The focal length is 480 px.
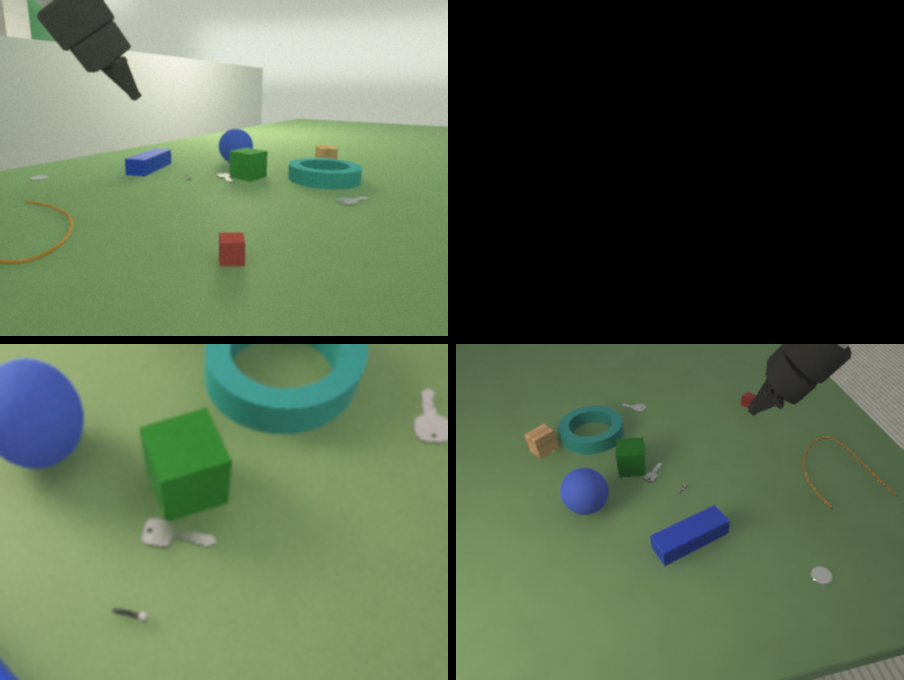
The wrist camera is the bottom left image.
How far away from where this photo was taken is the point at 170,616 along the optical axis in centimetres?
27.7

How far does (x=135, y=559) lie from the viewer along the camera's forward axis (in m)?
0.30

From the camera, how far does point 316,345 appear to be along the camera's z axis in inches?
15.59

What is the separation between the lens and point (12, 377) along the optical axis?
28.4 centimetres

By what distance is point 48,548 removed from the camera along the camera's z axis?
29.8 cm

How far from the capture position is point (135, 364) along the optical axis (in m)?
0.39

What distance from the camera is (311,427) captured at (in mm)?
354

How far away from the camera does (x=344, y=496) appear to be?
32.8cm

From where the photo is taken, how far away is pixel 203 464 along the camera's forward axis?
0.28 m
